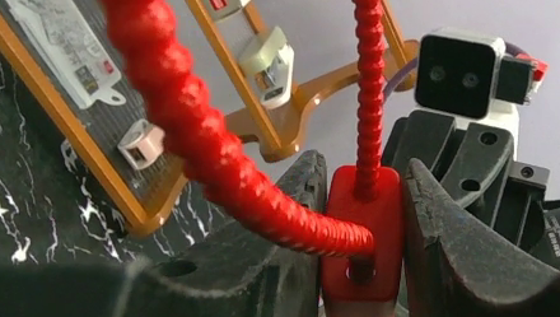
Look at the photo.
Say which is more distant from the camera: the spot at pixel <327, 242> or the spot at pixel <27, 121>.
the spot at pixel <27, 121>

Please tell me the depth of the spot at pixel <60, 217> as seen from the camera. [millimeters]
479 millimetres

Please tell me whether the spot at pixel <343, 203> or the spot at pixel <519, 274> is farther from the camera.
the spot at pixel <343, 203>

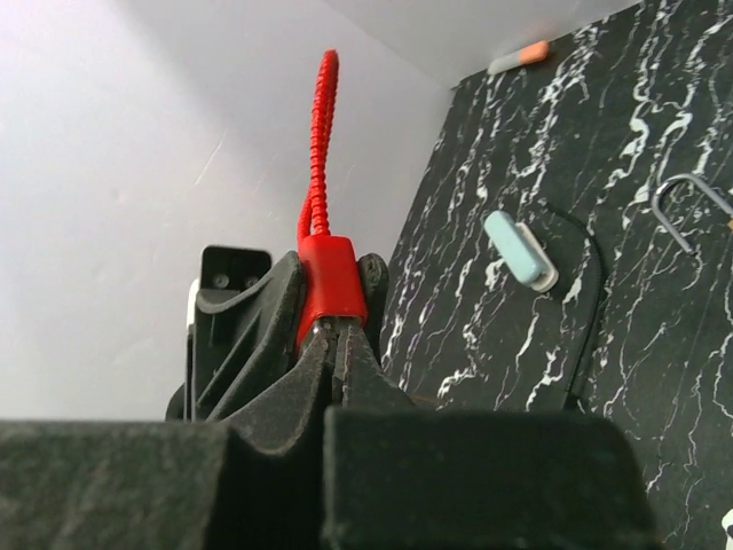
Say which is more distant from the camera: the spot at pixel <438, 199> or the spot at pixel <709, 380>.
the spot at pixel <438, 199>

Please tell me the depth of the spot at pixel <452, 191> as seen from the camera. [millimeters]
752 millimetres

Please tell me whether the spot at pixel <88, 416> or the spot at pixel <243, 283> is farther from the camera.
the spot at pixel <88, 416>

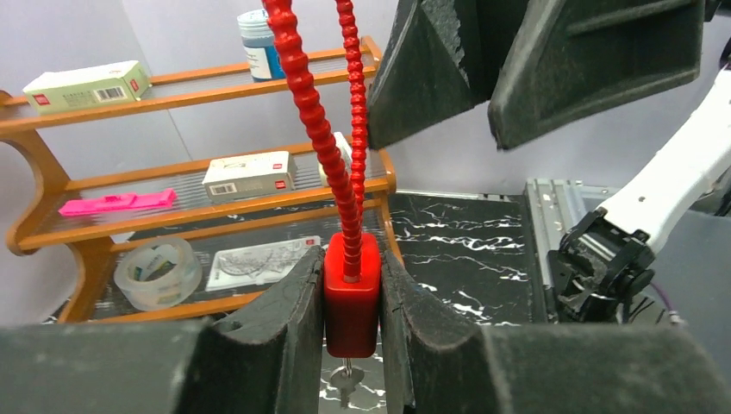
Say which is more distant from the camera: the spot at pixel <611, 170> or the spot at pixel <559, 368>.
the spot at pixel <611, 170>

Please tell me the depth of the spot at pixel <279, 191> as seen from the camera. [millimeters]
498 millimetres

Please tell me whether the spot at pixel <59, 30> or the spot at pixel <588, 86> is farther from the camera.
the spot at pixel <59, 30>

